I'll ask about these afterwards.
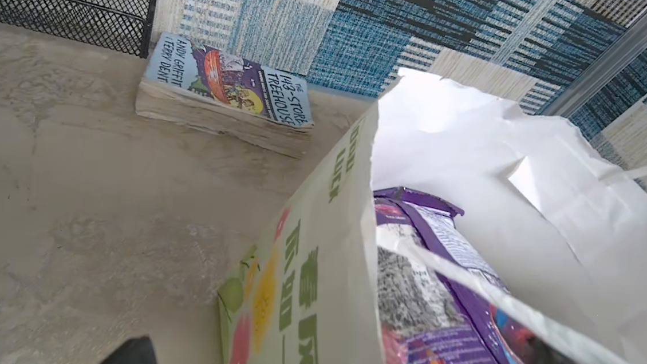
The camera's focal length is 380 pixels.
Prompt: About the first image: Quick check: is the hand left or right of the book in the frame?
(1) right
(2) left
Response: (1)

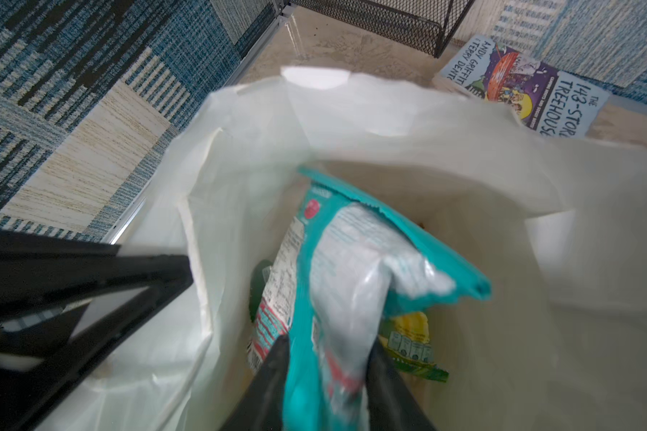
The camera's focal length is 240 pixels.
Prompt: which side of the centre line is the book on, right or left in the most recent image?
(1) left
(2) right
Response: (2)

